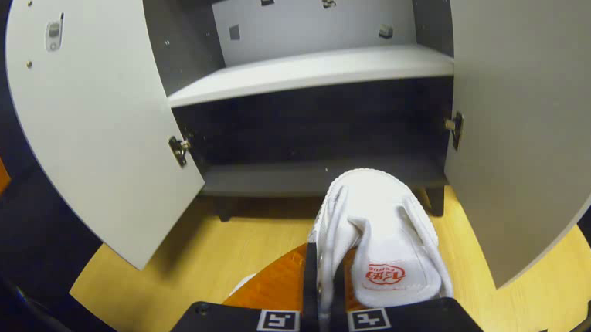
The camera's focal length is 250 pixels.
By my estimate, the white shoe near 382,229 is 12cm from the camera.
In the depth comparison of the spot at pixel 147,216 and the spot at pixel 275,299, the closer one is the spot at pixel 275,299.
The spot at pixel 175,199 appears at a camera distance of 41cm.
The camera sees the spot at pixel 492,229 at a depth of 21cm.
The real-world distance between the spot at pixel 175,199 and the white shoe near 382,229 is approximately 39cm.
Given the spot at pixel 322,34 and the spot at pixel 348,268, the farther one from the lens is the spot at pixel 322,34.
The spot at pixel 275,299 and the spot at pixel 285,158 are 45cm apart.
